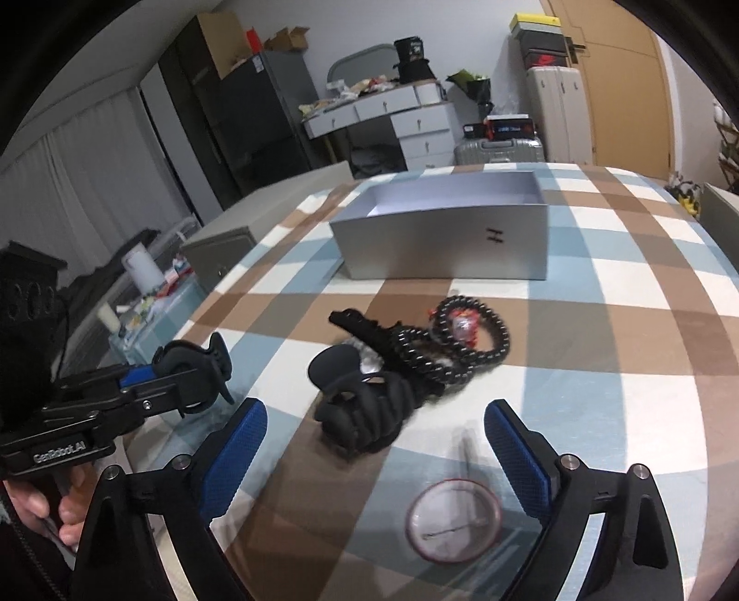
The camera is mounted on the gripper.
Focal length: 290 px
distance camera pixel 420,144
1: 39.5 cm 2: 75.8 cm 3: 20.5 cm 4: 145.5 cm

4

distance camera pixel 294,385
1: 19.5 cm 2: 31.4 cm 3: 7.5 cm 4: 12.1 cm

1

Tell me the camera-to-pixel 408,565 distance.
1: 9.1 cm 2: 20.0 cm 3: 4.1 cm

1

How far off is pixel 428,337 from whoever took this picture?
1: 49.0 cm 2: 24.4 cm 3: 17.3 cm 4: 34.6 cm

3

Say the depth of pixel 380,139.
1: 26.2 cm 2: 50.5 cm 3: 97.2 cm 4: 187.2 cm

4

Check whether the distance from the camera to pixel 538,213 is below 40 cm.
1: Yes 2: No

1

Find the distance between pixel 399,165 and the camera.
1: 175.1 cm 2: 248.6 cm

1

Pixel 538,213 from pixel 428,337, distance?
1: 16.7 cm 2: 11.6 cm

2

